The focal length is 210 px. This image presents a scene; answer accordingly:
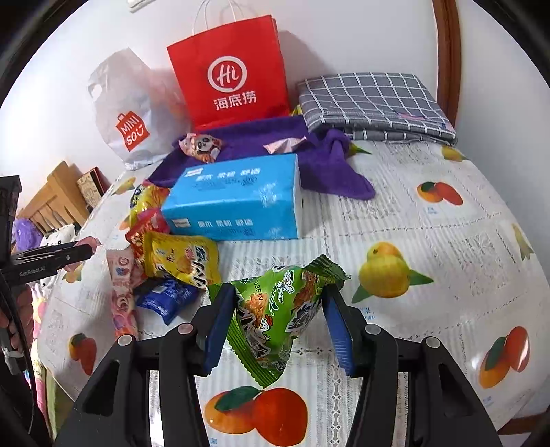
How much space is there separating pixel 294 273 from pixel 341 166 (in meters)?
0.198

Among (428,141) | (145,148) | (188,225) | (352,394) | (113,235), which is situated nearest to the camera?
(352,394)

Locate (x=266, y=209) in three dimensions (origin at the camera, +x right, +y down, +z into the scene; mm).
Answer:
(-12, -24, 200)

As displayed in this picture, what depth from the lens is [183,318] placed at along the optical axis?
180 millimetres

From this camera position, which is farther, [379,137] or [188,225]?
[379,137]

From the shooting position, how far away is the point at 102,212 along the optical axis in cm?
35.6

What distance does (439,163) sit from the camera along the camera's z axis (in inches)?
11.25

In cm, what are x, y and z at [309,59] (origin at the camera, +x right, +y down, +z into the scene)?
(7.4, -43.3, 39.0)

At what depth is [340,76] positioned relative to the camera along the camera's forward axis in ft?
1.316

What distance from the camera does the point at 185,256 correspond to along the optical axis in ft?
0.617

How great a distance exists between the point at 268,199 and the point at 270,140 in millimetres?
252

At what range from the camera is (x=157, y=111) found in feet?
1.196

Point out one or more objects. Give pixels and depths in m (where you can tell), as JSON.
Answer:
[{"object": "red snack packet", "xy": [146, 229]}, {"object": "rumpled purple towel", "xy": [327, 165], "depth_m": 0.251}, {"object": "folded grey checked cloth", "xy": [375, 103], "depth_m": 0.361}, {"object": "puffy green foil snack bag", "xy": [275, 309], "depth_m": 0.091}, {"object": "red logo", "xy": [133, 131], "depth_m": 0.386}, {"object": "pale pink wrapper", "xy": [284, 144], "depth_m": 0.331}]

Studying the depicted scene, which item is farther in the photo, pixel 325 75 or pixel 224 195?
pixel 325 75

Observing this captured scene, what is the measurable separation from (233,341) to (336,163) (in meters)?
0.227

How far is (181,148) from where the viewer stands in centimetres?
40.5

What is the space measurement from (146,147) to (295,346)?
530mm

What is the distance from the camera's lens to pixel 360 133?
0.337 metres
